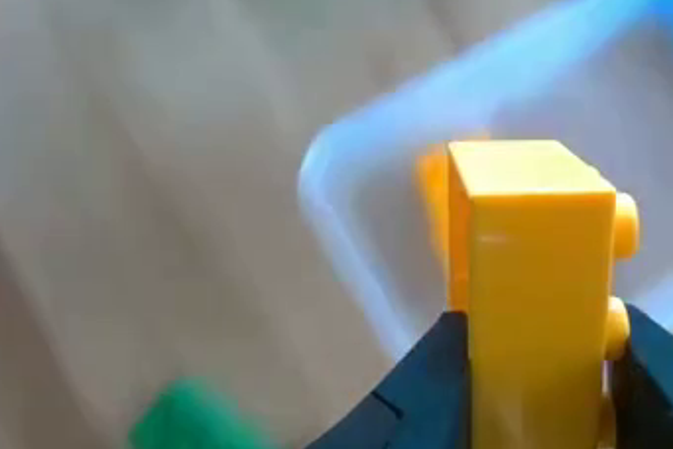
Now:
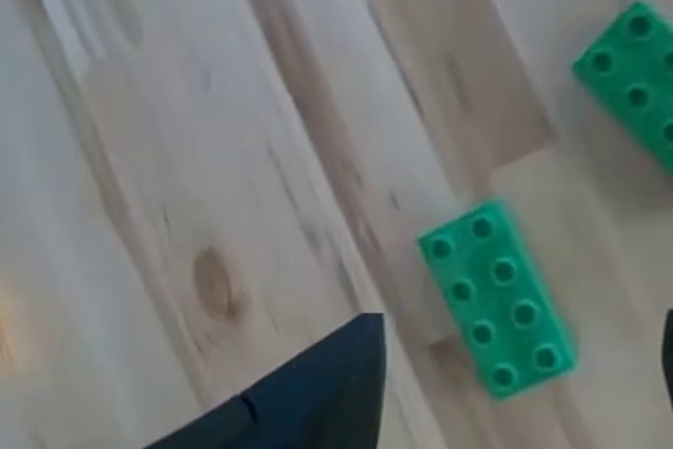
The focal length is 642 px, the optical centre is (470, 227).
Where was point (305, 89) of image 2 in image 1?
out of view
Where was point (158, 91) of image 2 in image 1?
out of view
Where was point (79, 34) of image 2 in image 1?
out of view
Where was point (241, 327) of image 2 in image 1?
out of view
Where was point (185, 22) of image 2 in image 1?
out of view
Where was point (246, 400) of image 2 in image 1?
on the gripper
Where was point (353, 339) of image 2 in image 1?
on the gripper
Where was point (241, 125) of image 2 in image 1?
out of view
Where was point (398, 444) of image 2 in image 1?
out of view
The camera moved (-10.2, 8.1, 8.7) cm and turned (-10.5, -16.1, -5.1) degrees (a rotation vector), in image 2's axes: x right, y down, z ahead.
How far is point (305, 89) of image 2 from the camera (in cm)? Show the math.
Same point in image 1: out of view, so can't triangulate
Depth by eye ≈ 25.3 cm
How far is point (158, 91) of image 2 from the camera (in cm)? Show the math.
Same point in image 1: out of view, so can't triangulate
Depth by eye ≈ 26.7 cm
